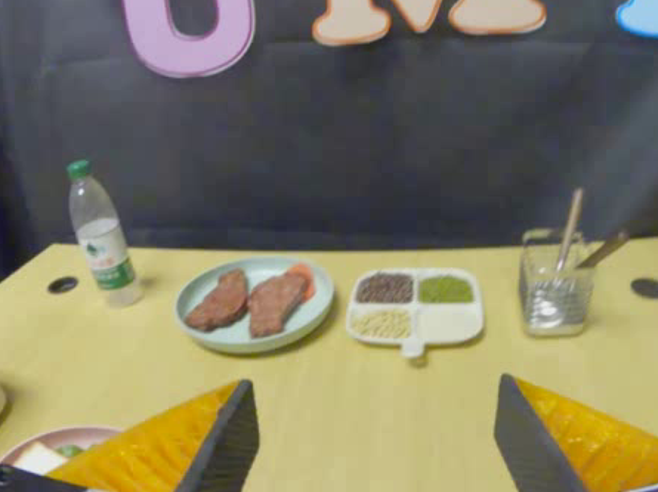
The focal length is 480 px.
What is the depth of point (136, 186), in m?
0.80
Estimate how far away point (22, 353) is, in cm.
47.2
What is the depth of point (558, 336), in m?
0.51
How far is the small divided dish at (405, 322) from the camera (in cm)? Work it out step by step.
True size ≈ 16.3 cm
Opposite edges: (346, 313), (482, 313)
Size in the image = 482 - 346 = 136 px
Distance = focal length * true size / size in the image = 480 * 16.3 / 136 = 57.5 cm
